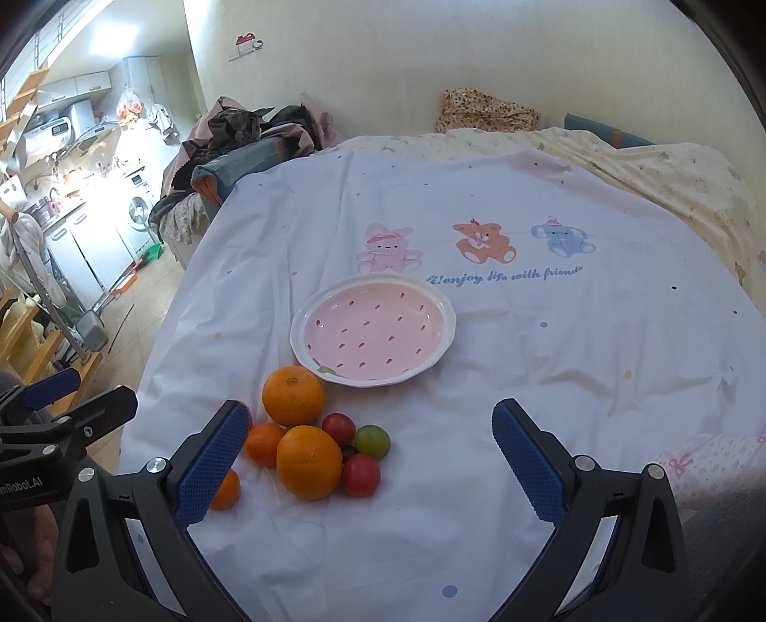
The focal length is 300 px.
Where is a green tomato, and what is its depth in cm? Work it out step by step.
Pixel: (371, 439)
Endpoints: (355, 433), (390, 448)
Size in pixels = √((390 - 355)² + (448 - 433)²) = 38 px
Physical size ≈ 3.3 cm
Depth = focal length × physical size / size in pixels = 300 × 3.3 / 38 = 26.1 cm
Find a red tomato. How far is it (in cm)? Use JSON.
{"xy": [360, 478], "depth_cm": 21.0}
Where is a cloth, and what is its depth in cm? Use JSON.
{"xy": [467, 106], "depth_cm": 125.7}
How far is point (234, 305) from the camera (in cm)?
41.1
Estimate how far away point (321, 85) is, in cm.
123.6
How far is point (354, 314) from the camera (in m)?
0.403
